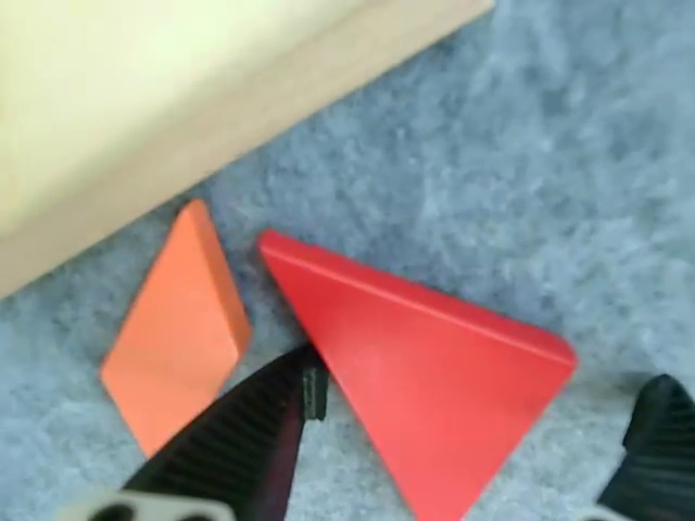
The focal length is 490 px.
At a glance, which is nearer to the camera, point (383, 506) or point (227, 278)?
point (227, 278)

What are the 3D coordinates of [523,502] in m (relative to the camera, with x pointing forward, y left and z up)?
(0.128, -0.043, -0.063)

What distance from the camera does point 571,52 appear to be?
0.270 ft

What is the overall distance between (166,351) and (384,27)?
3.04 inches

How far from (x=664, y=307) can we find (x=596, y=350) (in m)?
0.016

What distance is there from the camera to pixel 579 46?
0.082 m

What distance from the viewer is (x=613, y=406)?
113 millimetres

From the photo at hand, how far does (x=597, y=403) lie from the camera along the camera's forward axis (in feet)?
0.369

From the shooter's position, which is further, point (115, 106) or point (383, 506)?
point (383, 506)

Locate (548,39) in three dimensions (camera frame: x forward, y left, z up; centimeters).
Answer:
(8.2, -3.1, 3.7)

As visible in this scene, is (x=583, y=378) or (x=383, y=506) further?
(x=383, y=506)

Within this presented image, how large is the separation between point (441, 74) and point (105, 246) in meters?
0.077

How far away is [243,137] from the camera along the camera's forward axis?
0.087 metres

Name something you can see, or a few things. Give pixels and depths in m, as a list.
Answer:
- red triangle [434,368]: 0.101 m

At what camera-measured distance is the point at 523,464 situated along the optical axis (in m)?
0.122

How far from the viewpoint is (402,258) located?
3.99 inches

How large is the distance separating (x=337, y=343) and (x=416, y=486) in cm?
4.4

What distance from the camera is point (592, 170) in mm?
90
